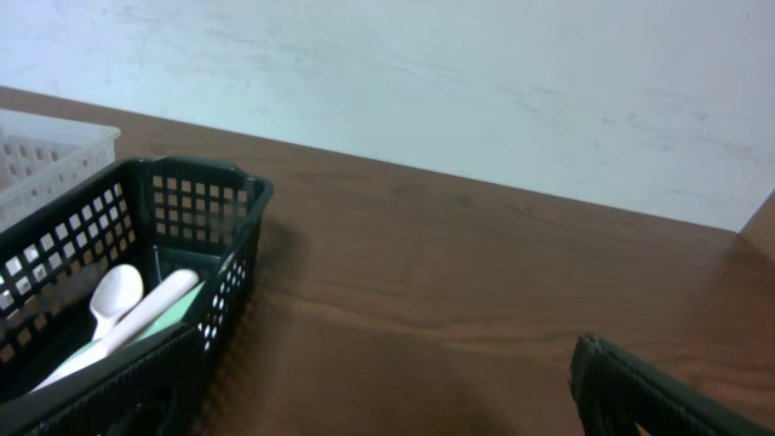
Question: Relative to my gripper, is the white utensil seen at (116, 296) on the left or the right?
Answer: left

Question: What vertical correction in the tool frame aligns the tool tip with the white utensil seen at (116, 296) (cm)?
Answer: 10.5 down

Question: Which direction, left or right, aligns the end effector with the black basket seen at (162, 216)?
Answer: left

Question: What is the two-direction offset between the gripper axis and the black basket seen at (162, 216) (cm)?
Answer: 19.5 left, 7.1 down

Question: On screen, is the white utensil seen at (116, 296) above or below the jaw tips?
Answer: above

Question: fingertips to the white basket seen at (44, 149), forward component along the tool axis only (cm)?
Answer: 26.2

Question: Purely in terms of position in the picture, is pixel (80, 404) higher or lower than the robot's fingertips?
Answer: lower

